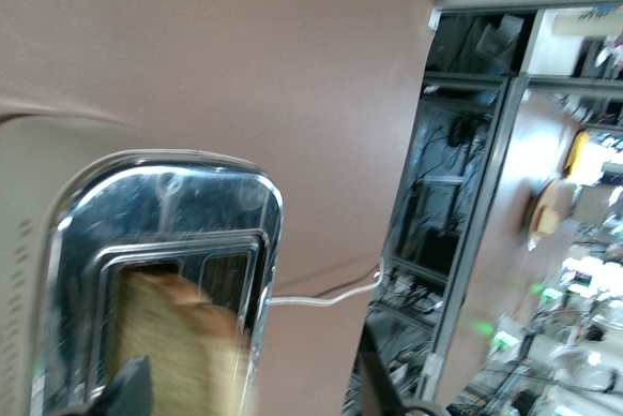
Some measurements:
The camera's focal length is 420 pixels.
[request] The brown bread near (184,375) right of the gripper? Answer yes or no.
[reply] no
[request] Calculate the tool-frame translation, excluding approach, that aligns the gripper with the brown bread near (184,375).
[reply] left by 3.6 centimetres, then down by 2.1 centimetres
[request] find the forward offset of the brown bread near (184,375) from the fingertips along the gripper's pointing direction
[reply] about 3.3 centimetres
